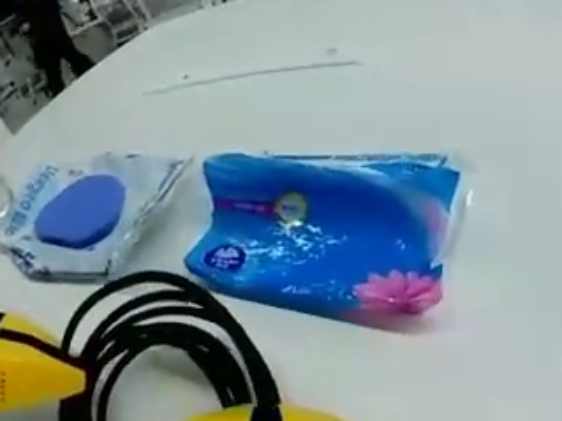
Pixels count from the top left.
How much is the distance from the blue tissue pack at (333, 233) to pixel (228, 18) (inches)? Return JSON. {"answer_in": 27.7}
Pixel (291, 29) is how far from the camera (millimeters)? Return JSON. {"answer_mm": 509}
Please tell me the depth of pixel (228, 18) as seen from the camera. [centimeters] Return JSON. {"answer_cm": 72.2}
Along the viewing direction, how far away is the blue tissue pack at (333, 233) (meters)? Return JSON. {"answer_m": 0.183}
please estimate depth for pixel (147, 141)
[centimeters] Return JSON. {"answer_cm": 35.3}
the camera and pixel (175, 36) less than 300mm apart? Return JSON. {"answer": false}
